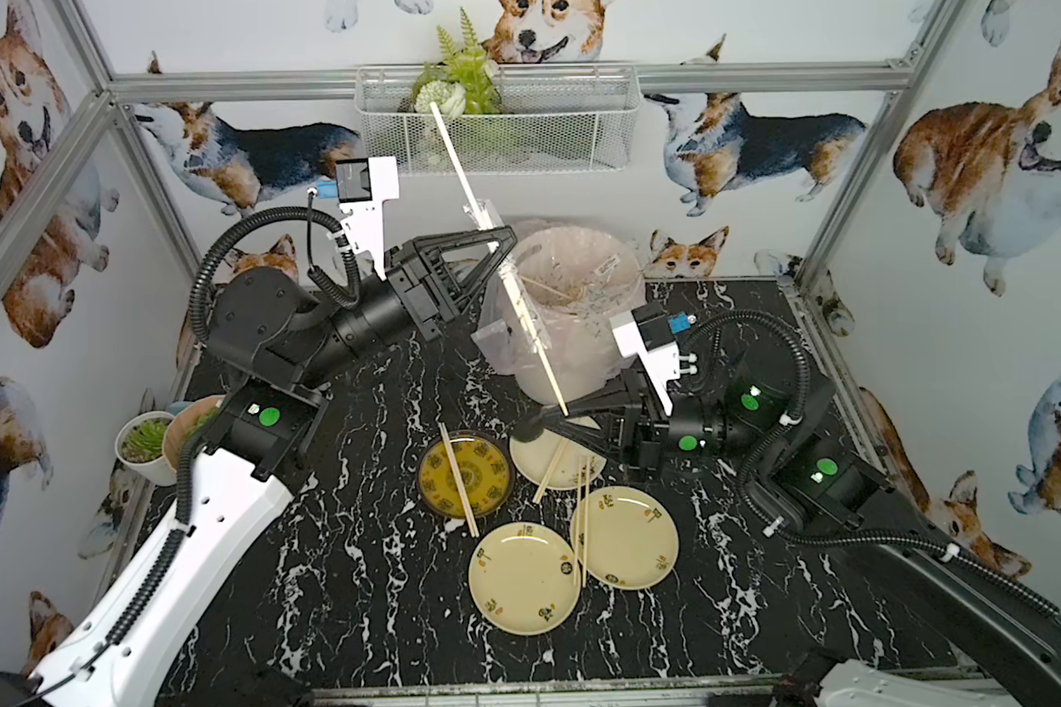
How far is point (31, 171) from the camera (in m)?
0.791
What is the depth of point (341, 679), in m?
0.800
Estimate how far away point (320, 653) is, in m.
0.822
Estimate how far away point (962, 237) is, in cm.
89.9
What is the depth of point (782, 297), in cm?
123.4
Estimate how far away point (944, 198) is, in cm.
92.8
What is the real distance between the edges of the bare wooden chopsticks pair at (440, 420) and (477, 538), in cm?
19.6
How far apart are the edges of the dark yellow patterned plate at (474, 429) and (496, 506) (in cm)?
12.7
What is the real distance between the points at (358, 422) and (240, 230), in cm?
66.2
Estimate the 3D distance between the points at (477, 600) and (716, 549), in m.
0.348
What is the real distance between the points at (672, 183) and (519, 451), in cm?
54.7
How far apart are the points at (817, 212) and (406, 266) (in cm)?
98.8
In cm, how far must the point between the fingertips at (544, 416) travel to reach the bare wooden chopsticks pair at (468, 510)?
38.8
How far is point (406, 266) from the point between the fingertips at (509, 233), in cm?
9.7
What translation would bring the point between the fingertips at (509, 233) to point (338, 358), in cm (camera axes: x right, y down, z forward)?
-13.4, 10.0, -1.4
